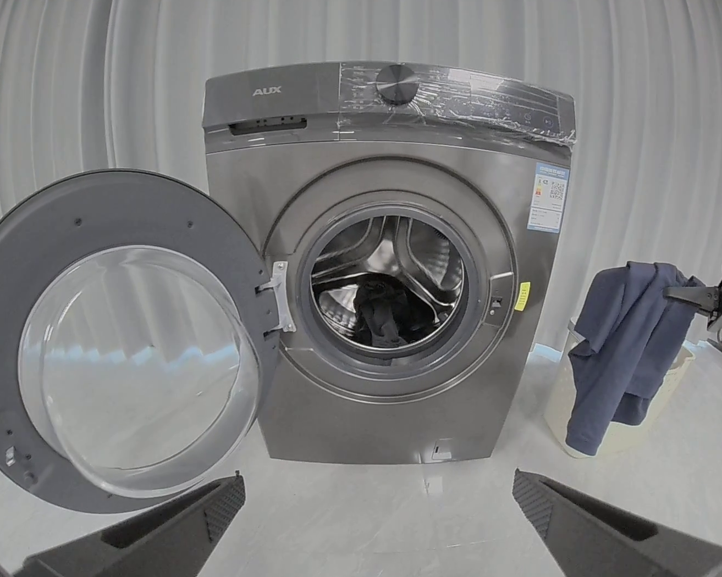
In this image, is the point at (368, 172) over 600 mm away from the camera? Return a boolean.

False

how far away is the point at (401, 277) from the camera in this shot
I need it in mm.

768 mm

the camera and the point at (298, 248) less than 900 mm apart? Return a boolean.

True

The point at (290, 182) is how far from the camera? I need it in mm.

425 mm

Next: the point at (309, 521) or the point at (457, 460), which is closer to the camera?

The point at (309, 521)

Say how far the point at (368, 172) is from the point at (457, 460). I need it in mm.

692 mm

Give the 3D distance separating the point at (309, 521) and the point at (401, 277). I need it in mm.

646 mm

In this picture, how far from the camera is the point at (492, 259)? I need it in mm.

462 mm

